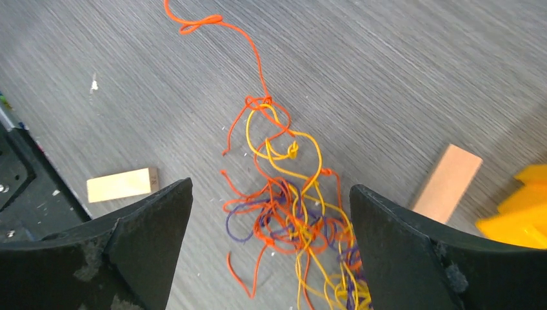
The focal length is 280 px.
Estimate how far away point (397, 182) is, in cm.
23.5
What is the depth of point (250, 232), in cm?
26.1
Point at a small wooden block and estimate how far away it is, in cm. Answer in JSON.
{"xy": [131, 183], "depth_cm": 27.6}
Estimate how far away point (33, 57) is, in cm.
33.6
